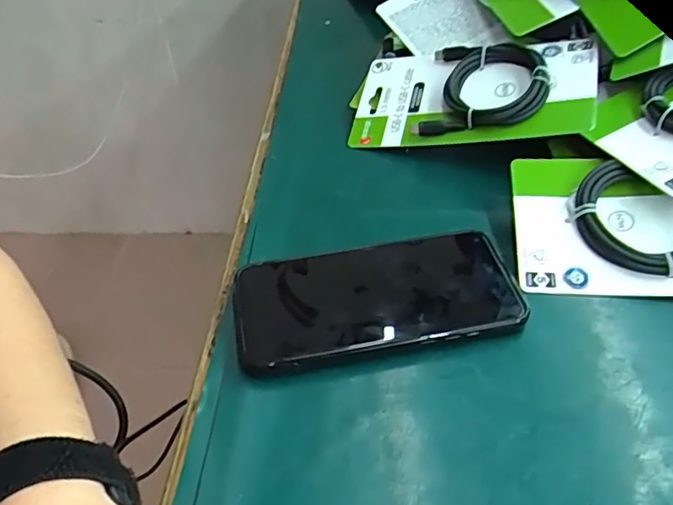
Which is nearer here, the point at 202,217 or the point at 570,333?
the point at 570,333

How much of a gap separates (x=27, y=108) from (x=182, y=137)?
13.08 inches

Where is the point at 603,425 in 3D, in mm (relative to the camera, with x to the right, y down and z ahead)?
(129, 83, 282)

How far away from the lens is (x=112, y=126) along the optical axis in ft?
4.29

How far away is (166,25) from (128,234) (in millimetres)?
600

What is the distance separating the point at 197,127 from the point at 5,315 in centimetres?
109.3

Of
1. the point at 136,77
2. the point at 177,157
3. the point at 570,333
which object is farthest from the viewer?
the point at 177,157

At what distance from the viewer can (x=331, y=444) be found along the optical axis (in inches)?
11.10

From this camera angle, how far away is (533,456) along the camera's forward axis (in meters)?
0.27

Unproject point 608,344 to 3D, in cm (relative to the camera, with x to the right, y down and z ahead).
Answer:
(14.7, 5.0, 31.6)

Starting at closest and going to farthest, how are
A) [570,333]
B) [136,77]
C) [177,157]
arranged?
[570,333] → [136,77] → [177,157]

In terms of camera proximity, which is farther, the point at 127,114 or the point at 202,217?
the point at 202,217

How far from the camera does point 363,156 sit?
0.47m

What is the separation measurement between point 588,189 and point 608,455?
0.567 ft

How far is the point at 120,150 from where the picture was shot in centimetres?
135.5

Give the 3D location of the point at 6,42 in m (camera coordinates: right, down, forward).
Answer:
(-0.682, -0.434, 1.209)

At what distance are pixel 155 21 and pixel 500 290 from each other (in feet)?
3.42

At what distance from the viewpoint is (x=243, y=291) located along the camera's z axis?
0.35m

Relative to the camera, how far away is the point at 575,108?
41.8cm

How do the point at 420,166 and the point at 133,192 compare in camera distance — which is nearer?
the point at 420,166

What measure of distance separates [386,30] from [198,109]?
79.6 centimetres

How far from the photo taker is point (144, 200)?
145.1 cm

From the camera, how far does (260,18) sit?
42.28 inches
